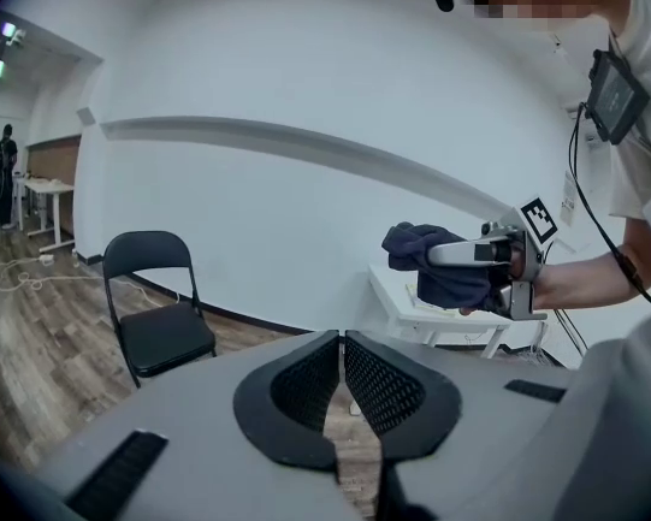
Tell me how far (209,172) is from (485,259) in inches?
62.48

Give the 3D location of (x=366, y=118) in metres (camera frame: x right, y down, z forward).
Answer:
(0.235, -0.865, 0.899)

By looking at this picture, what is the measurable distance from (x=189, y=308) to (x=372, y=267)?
113.8cm

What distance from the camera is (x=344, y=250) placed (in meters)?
1.30

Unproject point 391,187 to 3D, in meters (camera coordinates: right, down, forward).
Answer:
(0.462, -0.515, 1.161)

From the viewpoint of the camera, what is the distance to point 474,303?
0.613ft

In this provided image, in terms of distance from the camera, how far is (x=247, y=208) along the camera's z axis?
1.24 meters

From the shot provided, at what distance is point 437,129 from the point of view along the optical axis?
2.902 ft

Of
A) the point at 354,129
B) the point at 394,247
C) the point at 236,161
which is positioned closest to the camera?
the point at 394,247

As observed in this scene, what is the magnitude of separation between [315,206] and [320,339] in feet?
3.92

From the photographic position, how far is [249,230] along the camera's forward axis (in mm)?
1283

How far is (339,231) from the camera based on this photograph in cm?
126.4

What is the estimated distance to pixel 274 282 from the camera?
139.7cm

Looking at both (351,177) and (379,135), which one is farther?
(351,177)

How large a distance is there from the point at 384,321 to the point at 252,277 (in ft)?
3.72

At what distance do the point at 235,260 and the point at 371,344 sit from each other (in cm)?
145.5

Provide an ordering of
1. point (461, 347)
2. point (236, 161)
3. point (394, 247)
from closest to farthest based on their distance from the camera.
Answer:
point (394, 247), point (236, 161), point (461, 347)

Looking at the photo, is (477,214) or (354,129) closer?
(354,129)

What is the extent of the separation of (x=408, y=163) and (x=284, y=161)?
0.84m

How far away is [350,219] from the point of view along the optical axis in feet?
4.06

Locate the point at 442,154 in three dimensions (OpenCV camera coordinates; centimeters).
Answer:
(76.5, -69.4, 93.8)

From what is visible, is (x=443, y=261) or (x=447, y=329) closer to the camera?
(x=443, y=261)

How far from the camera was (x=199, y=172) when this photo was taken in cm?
116.1
